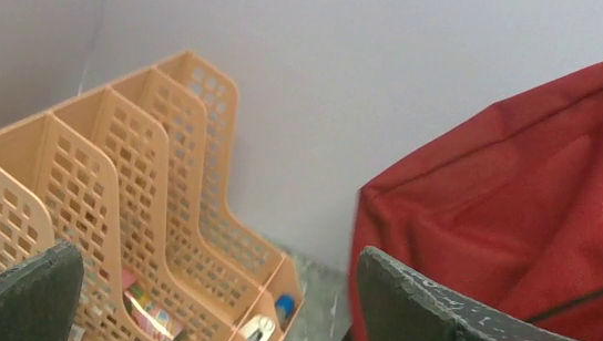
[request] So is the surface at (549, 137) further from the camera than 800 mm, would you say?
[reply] no
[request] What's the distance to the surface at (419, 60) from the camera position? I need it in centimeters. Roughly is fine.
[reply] I'd say 66 cm.
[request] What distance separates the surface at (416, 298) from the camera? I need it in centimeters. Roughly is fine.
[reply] Roughly 10 cm.
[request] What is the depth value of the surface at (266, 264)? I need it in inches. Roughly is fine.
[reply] Maybe 28 in.
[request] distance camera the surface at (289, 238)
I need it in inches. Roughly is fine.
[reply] About 33 in from the camera.
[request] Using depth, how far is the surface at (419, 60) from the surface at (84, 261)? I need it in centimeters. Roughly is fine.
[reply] Roughly 49 cm in a straight line.
